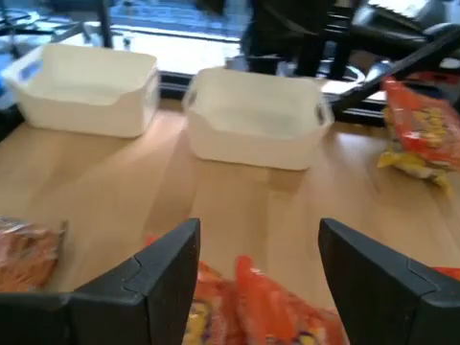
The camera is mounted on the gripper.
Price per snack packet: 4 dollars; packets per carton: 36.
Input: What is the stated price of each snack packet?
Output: The stated price of each snack packet is 4 dollars.
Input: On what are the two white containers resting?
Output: The two white containers are resting on the wooden table.
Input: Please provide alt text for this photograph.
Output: A robotic gripper is positioned above a wooden table holding shiny red and orange packets and two white bins.
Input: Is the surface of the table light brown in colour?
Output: Yes, the surface of the table is light brown.
